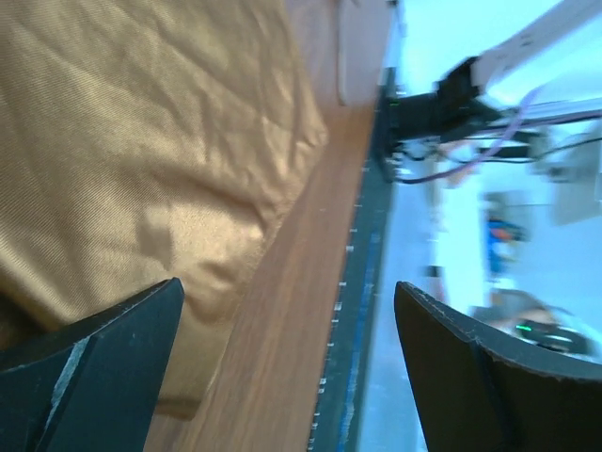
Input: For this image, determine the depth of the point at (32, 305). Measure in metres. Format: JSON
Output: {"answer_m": 0.111}
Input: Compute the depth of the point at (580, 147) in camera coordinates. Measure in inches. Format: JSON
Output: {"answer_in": 31.9}
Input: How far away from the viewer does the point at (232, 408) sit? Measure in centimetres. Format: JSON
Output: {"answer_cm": 19.8}
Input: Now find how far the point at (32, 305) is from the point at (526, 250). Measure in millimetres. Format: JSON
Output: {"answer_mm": 3117}
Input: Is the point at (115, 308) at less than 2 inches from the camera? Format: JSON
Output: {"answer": false}
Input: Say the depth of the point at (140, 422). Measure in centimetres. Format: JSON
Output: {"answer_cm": 11.2}
